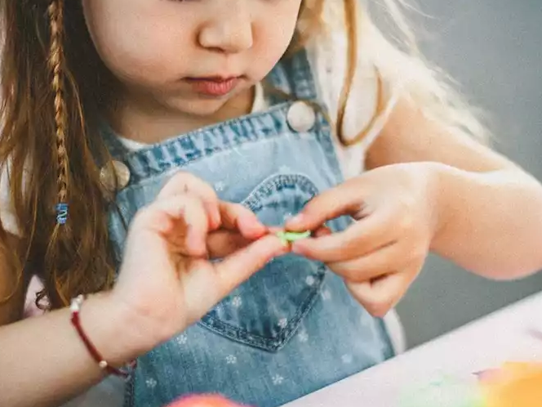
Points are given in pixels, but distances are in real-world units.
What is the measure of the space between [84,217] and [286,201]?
0.57ft

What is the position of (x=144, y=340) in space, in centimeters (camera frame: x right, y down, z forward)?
(-8, 8, 51)

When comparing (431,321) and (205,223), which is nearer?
(205,223)

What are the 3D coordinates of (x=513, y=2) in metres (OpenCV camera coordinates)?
(0.30, -0.25, 1.06)

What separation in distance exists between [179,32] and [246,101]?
0.18 metres

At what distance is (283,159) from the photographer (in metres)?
0.71

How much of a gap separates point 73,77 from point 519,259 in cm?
42

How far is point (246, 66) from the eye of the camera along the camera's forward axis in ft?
1.88

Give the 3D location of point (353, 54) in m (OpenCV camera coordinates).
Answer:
(0.07, -0.13, 0.75)

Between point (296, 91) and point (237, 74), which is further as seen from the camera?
point (296, 91)

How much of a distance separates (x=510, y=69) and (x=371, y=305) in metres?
0.60

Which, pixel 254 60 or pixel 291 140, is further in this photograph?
pixel 291 140

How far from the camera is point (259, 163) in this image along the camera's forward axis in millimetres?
688

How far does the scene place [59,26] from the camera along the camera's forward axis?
58 centimetres

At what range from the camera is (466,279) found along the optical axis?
1063mm

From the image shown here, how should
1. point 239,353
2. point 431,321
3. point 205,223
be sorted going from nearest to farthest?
point 205,223, point 239,353, point 431,321

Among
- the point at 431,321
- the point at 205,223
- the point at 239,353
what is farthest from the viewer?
the point at 431,321

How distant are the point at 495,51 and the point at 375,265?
1.89 feet

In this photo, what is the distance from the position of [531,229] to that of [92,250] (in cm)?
38

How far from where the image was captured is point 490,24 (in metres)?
1.04

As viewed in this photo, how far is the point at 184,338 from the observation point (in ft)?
2.10

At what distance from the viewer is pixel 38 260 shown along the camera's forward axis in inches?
23.9

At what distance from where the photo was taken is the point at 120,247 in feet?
2.03
